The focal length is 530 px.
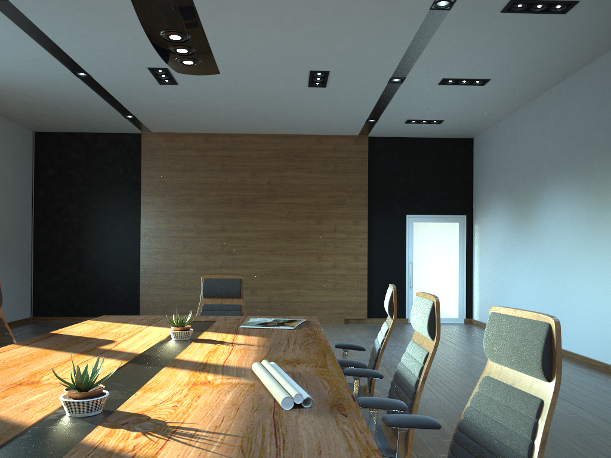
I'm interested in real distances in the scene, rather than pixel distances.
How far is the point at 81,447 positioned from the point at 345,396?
2.92ft

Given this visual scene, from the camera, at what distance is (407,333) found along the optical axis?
917cm

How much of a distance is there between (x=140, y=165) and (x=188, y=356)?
27.8 ft

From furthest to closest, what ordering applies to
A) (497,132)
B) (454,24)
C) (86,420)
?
(497,132)
(454,24)
(86,420)

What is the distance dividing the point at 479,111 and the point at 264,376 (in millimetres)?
7778

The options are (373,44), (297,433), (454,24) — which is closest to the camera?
(297,433)

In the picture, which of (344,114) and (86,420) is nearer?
(86,420)

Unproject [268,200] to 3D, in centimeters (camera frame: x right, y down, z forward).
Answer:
(-72, -104, 1034)

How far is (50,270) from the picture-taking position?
10297mm

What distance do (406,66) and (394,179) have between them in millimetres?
3989

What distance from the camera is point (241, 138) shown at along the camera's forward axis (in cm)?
1033

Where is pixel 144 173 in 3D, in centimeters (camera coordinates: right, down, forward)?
(-312, -156, 1027)

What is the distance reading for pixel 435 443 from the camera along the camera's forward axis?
146 inches

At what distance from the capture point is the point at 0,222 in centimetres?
918

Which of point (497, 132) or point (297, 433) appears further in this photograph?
point (497, 132)

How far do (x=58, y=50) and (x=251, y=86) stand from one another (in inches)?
97.5

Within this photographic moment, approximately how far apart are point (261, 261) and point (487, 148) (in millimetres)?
4764

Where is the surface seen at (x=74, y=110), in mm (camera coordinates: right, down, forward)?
(-3848, -2378, 8796)

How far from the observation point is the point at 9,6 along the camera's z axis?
16.9 ft

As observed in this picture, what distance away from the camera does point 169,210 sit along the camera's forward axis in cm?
1028

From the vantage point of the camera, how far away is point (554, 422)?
419cm

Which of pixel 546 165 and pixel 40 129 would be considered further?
pixel 40 129

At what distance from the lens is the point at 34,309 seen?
33.7ft
